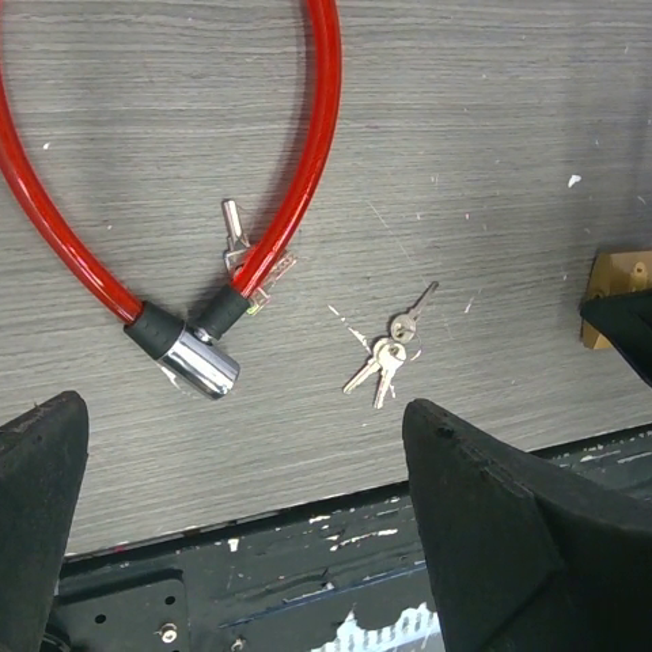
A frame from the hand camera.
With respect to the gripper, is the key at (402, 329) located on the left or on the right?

right

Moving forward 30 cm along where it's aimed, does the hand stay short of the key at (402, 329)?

No

